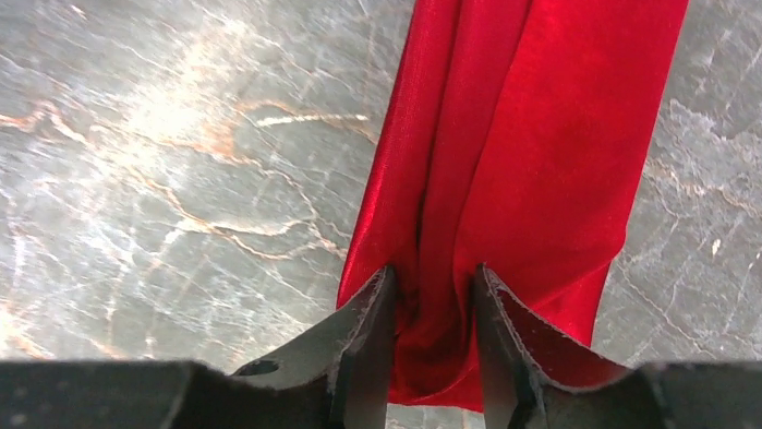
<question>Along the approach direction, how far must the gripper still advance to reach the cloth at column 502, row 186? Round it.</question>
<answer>1 inch.</answer>
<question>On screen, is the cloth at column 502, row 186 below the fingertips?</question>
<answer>No.</answer>
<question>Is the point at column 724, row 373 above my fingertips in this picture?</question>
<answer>No.</answer>
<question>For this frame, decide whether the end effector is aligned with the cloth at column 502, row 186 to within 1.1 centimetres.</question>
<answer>No.</answer>
